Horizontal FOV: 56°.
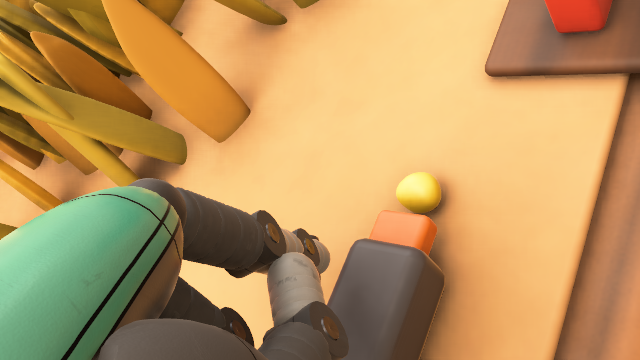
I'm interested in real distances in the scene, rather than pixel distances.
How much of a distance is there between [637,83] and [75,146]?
0.975 ft

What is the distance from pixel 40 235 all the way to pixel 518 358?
0.162 metres

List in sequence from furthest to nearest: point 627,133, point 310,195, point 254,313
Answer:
point 310,195 → point 254,313 → point 627,133

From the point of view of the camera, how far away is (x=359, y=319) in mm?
217

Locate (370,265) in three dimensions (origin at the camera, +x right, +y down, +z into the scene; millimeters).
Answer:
(19, 32, 226)

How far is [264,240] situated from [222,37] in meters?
0.292

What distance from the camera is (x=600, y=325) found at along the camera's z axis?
20.7 cm

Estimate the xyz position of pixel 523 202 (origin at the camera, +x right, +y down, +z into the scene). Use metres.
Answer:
(0.080, 0.009, 0.237)

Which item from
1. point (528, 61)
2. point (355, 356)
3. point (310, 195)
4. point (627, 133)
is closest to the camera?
point (355, 356)

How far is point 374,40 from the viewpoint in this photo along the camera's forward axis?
0.340m

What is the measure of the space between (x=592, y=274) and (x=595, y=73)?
8.4cm

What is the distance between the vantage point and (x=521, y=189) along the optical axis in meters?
0.241

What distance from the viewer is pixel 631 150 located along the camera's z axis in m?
0.233

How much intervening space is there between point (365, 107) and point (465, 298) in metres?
0.123

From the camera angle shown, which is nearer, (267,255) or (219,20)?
(267,255)

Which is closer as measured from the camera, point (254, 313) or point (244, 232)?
point (244, 232)

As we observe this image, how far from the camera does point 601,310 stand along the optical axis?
209 mm

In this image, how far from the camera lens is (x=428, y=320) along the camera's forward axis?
22.5cm

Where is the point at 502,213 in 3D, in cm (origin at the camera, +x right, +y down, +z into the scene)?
(7.2, 1.3, 24.0)

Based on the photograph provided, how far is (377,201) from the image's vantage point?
278 mm

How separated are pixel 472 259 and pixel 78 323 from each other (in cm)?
17.4

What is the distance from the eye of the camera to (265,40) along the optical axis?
40.2 cm

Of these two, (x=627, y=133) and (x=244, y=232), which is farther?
(x=627, y=133)
